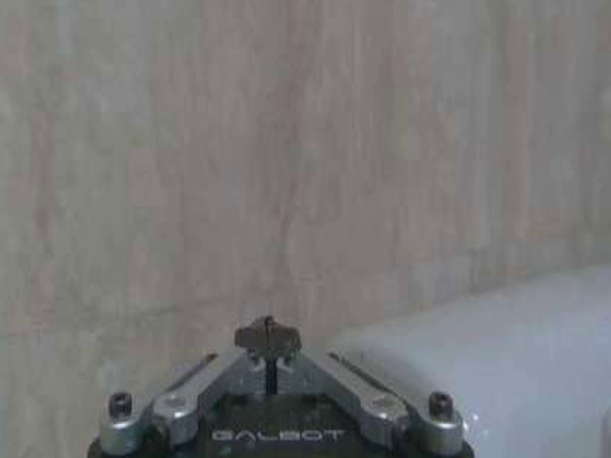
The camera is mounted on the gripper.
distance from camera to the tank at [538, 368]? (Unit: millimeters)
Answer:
279
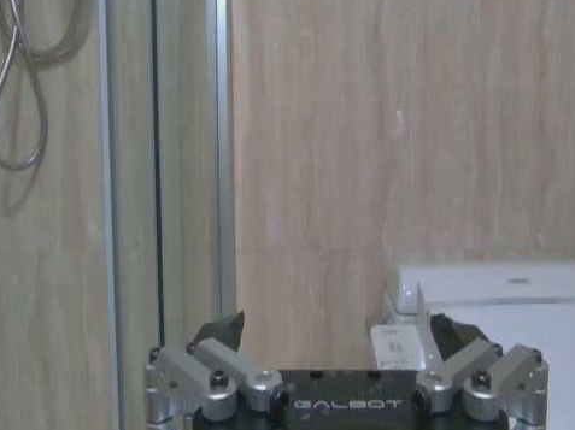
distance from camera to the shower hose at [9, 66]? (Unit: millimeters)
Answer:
955
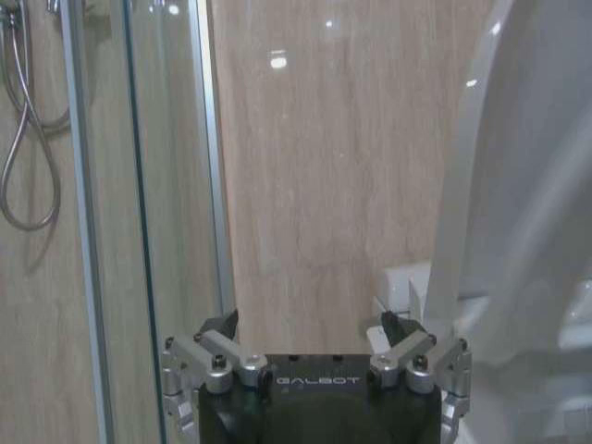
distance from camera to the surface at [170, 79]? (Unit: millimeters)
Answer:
722
